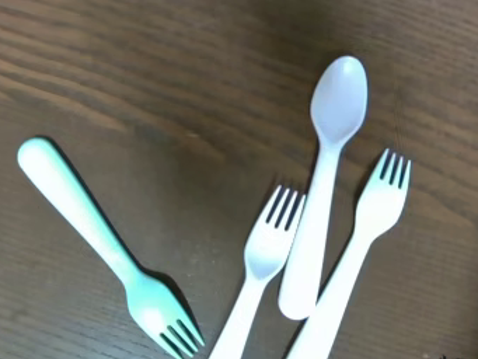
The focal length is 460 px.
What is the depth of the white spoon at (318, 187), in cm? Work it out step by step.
Real size ≈ 15.9 cm
Edge pixels: (286, 316), (351, 56)
Size in pixels = sqrt((351 - 286)^2 + (316 - 56)^2) = 268 px
Distance = focal length * real size / size in pixels = 460 * 15.9 / 268 = 27.3 cm
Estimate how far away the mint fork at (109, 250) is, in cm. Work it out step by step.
Real size ≈ 15.9 cm
Edge pixels: (25, 141), (191, 355)
Size in pixels = sqrt((191 - 25)^2 + (355 - 141)^2) = 271 px
Distance = focal length * real size / size in pixels = 460 * 15.9 / 271 = 27.0 cm
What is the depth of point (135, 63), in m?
0.281
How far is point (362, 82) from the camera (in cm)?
27.1
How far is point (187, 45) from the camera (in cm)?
28.3
